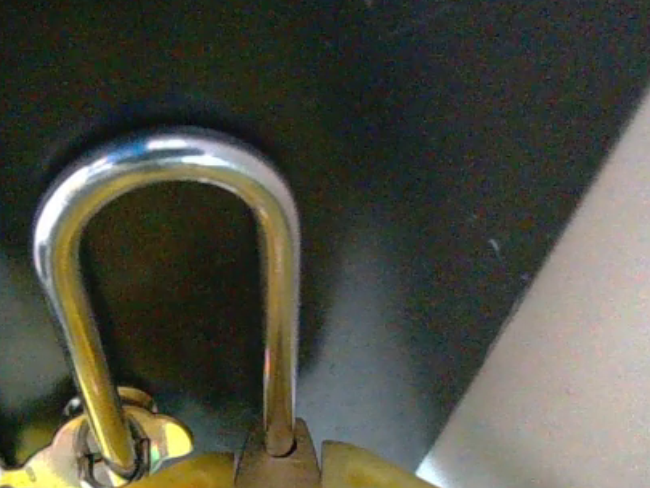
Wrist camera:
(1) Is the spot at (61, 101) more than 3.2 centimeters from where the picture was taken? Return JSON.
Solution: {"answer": true}
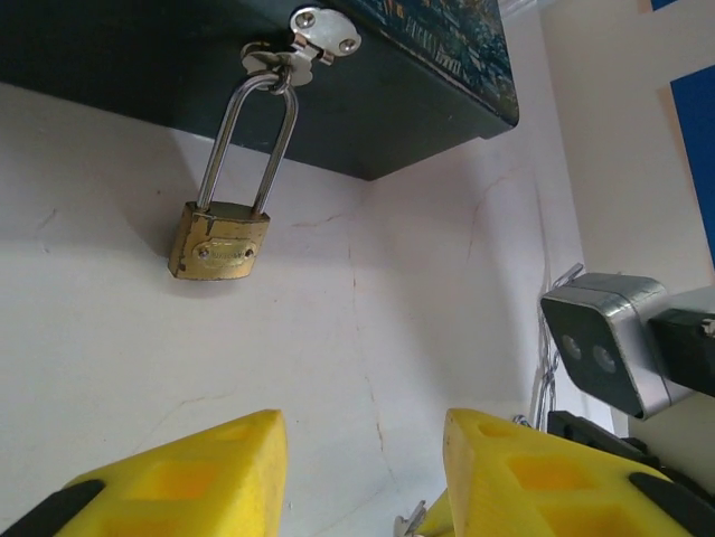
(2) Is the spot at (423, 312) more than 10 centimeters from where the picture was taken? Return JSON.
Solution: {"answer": true}
